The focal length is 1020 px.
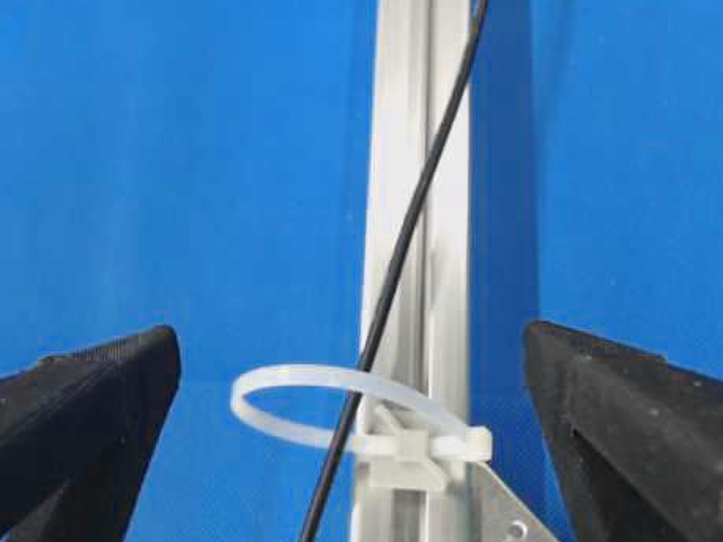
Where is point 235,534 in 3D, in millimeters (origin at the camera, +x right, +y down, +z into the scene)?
(-35, 73, 279)

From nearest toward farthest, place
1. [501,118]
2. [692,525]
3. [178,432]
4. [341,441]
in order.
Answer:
[692,525]
[341,441]
[178,432]
[501,118]

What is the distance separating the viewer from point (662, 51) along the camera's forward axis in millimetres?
349

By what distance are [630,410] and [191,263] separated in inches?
8.89

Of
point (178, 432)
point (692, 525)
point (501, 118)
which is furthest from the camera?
point (501, 118)

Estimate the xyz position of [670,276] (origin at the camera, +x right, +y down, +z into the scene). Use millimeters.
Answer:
(94, 2, 311)

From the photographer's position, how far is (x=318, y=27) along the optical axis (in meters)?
0.359

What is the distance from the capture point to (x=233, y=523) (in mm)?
281

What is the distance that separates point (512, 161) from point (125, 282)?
0.129 m

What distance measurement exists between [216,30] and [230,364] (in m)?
0.126

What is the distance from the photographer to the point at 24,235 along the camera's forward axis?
12.80 inches

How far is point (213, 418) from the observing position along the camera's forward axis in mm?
295

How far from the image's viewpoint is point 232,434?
293mm

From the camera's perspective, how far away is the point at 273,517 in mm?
282

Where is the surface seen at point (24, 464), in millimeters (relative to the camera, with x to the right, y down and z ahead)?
(-32, 19, 98)

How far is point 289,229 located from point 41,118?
95mm

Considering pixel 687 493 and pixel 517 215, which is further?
pixel 517 215

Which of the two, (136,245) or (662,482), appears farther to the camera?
(136,245)

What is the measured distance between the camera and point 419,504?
254 millimetres

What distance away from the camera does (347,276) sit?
31.5 cm

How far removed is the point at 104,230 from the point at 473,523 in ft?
0.494

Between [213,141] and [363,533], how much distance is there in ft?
0.486
